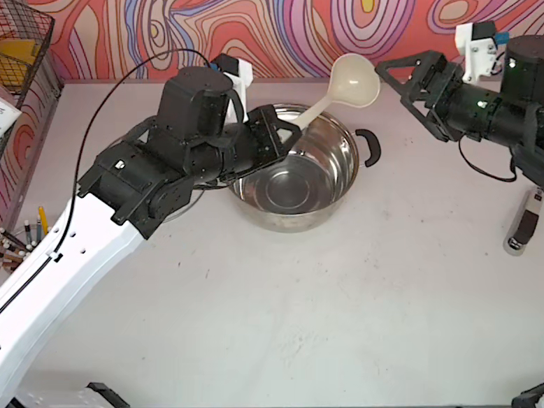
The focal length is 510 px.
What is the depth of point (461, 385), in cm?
80.8
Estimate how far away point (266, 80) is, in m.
1.267
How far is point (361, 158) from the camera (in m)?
0.944
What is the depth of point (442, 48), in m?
1.208
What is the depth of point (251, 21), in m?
1.143
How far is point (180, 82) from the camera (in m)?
0.491
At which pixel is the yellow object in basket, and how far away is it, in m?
(10, 59), 0.792 m
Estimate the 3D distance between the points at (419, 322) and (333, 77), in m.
0.440
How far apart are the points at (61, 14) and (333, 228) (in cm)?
73.6
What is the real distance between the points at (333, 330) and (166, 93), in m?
0.563
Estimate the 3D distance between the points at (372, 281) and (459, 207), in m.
0.248
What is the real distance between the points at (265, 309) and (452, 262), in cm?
34.9
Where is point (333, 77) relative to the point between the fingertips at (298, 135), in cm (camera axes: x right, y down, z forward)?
6.1, -9.2, 14.2
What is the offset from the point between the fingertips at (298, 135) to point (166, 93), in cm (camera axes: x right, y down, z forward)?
-13.5, -4.3, -19.2
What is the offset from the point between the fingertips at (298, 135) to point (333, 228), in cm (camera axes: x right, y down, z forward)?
7.8, 18.1, 29.4
